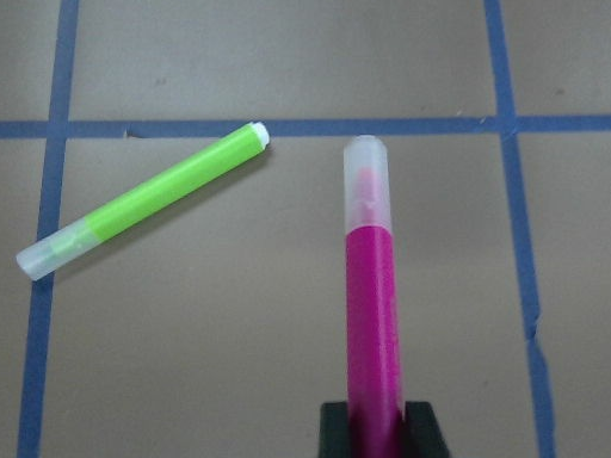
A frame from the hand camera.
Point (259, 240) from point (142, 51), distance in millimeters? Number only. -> 133
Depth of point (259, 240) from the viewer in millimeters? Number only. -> 311
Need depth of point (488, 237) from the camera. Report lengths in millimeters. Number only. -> 312
